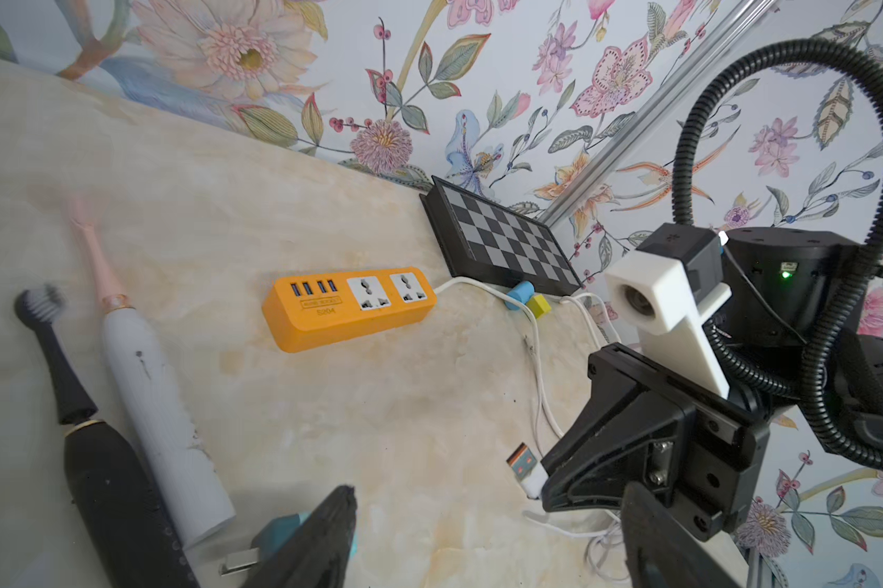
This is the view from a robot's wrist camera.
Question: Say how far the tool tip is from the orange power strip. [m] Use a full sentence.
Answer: Right now, the orange power strip is 0.24 meters from the gripper tips.

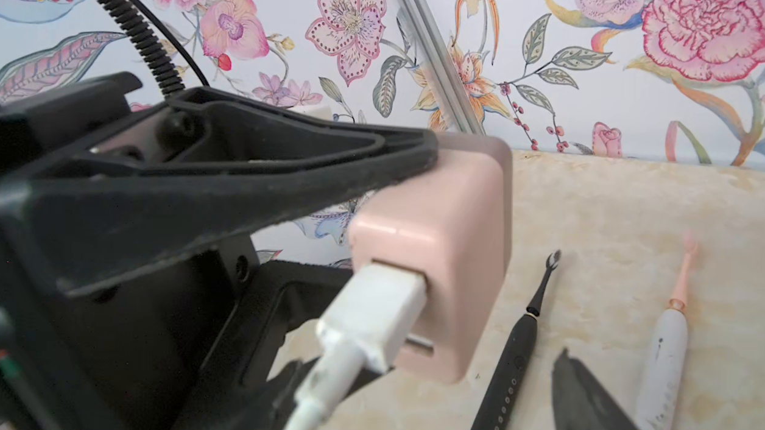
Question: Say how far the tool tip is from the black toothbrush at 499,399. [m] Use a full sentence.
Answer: Right now, the black toothbrush at 499,399 is 0.27 meters from the gripper tips.

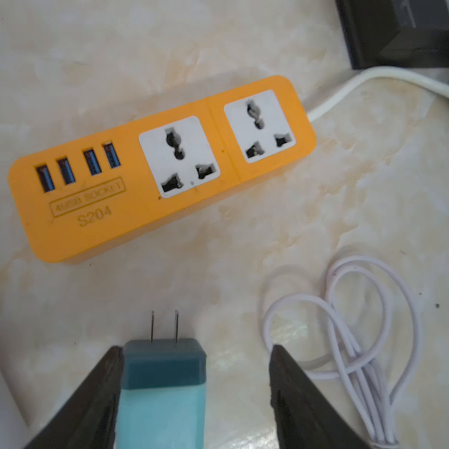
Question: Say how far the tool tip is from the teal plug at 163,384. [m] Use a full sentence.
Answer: Right now, the teal plug at 163,384 is 0.03 meters from the gripper tips.

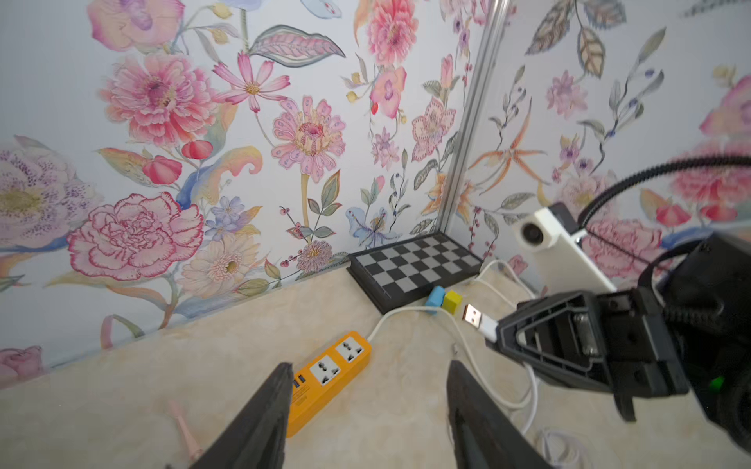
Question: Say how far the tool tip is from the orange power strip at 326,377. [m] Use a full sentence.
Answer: Right now, the orange power strip at 326,377 is 0.32 meters from the gripper tips.

